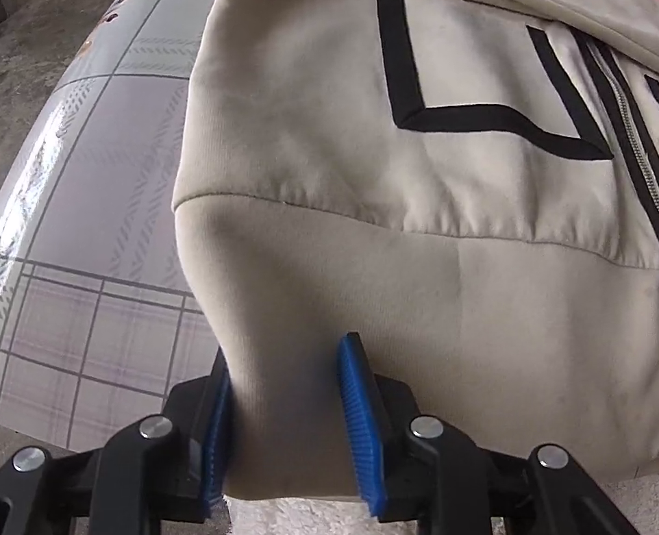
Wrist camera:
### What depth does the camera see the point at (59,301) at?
0.124 m

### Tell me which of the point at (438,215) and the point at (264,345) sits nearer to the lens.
The point at (264,345)

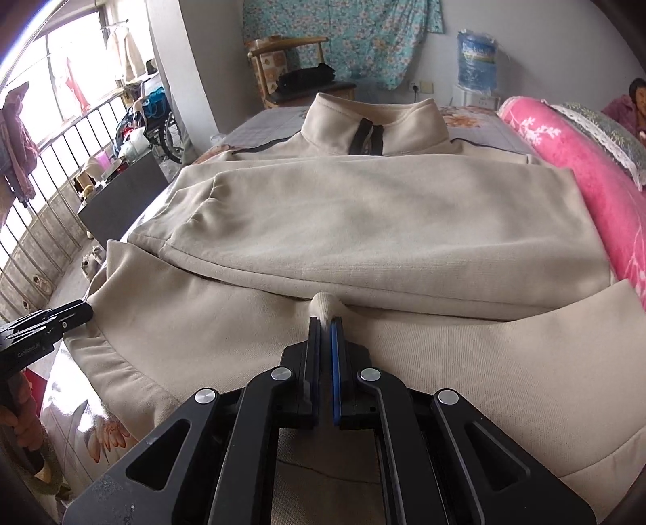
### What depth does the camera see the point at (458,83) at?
1.095 m

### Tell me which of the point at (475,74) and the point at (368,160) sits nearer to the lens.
The point at (368,160)

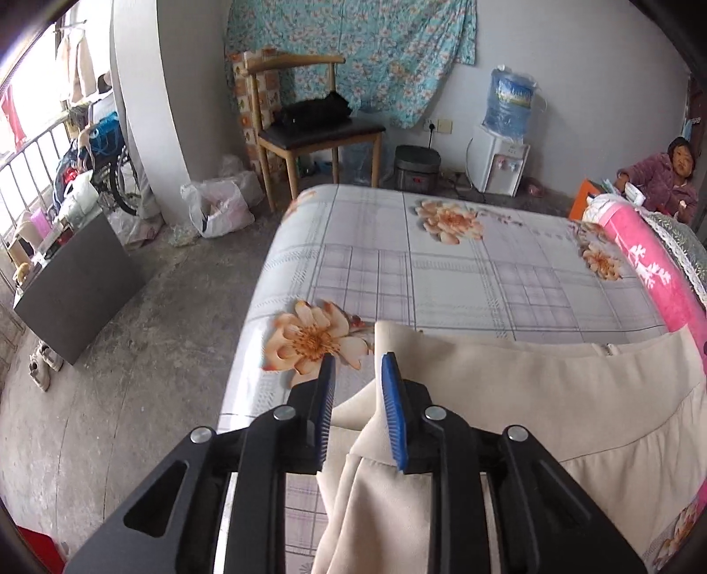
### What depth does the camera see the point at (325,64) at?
1.021 m

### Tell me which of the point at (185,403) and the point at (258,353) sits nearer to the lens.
The point at (258,353)

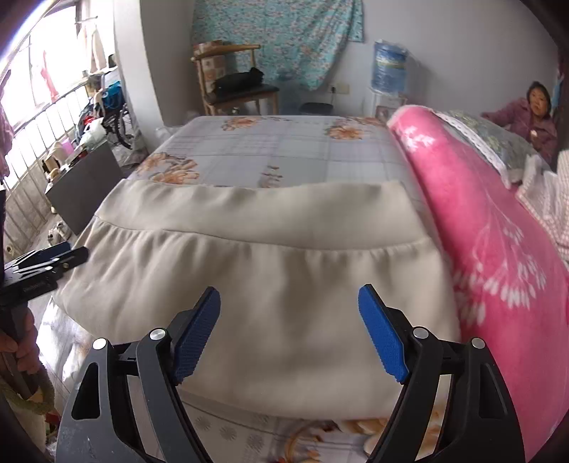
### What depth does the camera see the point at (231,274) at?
0.183 m

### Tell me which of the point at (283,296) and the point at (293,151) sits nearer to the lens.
The point at (283,296)

